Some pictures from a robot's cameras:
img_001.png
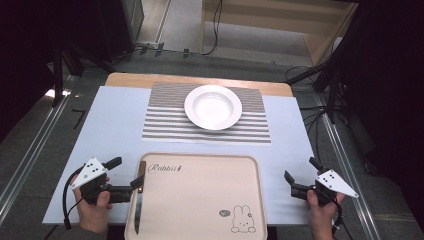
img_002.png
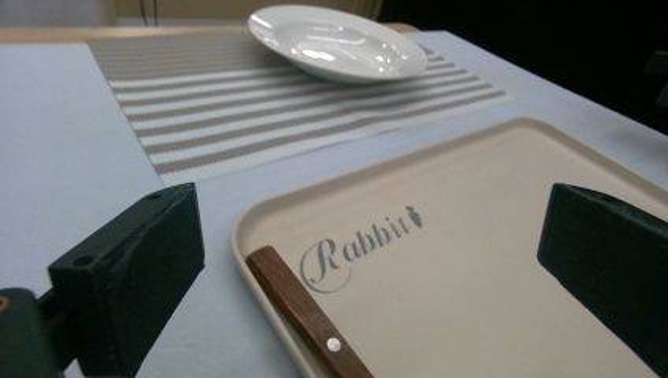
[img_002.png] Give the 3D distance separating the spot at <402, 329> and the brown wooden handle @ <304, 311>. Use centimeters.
~5.4 centimetres.
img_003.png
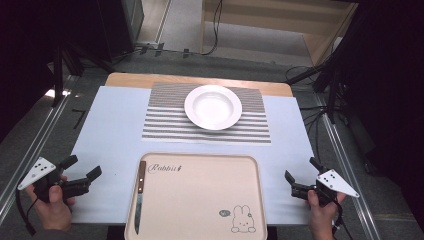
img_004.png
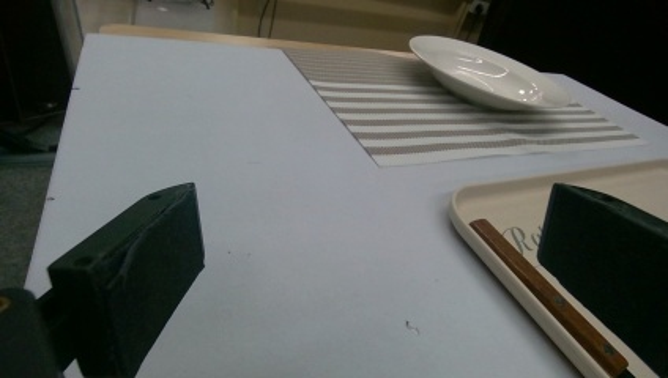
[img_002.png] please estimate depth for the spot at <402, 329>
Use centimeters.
~17.6 centimetres.
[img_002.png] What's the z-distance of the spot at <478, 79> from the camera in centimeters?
~49.6 centimetres.
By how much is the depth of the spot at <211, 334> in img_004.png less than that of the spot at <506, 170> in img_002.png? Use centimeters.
17.1 centimetres.
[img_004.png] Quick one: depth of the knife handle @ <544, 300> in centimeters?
~17.9 centimetres.
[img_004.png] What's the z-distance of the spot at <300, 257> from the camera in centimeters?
~18.3 centimetres.
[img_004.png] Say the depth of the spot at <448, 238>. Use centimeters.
~21.9 centimetres.
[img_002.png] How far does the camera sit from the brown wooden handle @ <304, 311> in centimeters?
~15.9 centimetres.
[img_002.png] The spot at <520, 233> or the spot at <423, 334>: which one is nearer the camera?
The spot at <423, 334>.
